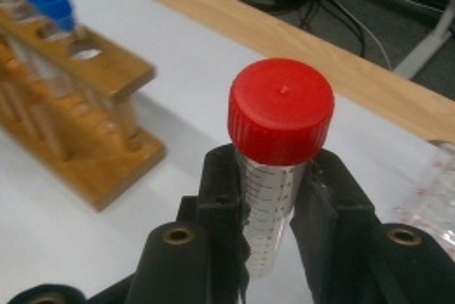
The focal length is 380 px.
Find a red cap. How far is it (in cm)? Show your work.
Location: (281, 98)
Opposite edges: (281, 58), (281, 165)
Apparent span = 165 - 58 = 107 px
Physical span: about 1.8 cm
Distance from the camera = focal length * physical span / apparent span = 380 * 1.8 / 107 = 6.4 cm
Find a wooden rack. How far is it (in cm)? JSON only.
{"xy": [74, 126], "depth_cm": 28.9}
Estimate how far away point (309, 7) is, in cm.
164.0
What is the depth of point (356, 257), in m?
0.08
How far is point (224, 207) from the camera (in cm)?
7.3
